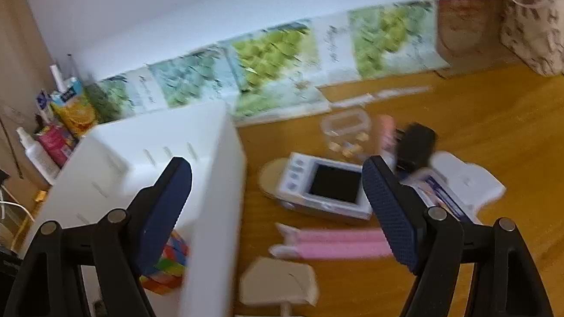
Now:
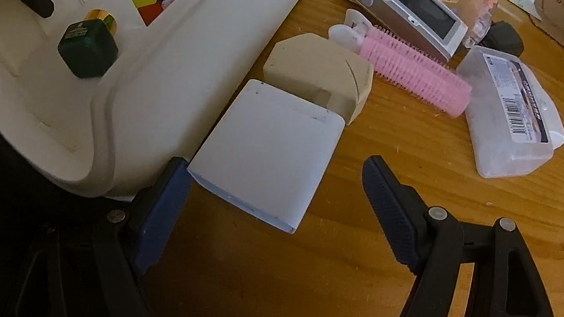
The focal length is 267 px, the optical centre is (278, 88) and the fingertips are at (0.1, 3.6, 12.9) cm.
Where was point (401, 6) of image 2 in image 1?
[313, 198]
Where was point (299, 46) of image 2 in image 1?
[256, 275]
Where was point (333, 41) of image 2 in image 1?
[277, 259]
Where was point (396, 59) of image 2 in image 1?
[326, 249]
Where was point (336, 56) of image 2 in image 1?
[283, 273]
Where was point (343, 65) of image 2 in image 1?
[290, 279]
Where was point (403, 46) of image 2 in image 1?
[329, 233]
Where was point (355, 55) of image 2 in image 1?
[296, 264]
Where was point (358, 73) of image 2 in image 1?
[302, 280]
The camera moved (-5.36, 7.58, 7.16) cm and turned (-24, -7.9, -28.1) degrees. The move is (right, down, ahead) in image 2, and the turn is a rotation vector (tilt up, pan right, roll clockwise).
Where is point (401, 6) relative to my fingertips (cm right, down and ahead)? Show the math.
Same point in image 1: (313, 198)
Lens distortion: too large to triangulate
Depth ≈ 17.6 cm
Right of the camera ≈ 9.1 cm
Down from the camera ≈ -6.1 cm
From the fingertips = (right, down, depth) - fingertips = (9.1, -6.1, 17.6) - (0.1, 3.6, 12.9) = (9.0, -9.7, 4.7) cm
Between the fingers? no
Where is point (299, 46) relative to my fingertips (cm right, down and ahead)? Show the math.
Same point in image 1: (256, 275)
Lens distortion: too large to triangulate
Depth ≈ 15.5 cm
Right of the camera = (x - centre x) × depth / focal length = (299 - 278) × 15.5 / 267 = 1.2 cm
Down from the camera = (y - centre y) × depth / focal length = (46 - 88) × 15.5 / 267 = -2.4 cm
From the fingertips = (right, down, depth) - fingertips = (1.2, -2.4, 15.5) - (0.1, 3.6, 12.9) = (1.1, -6.0, 2.6) cm
Between the fingers? no
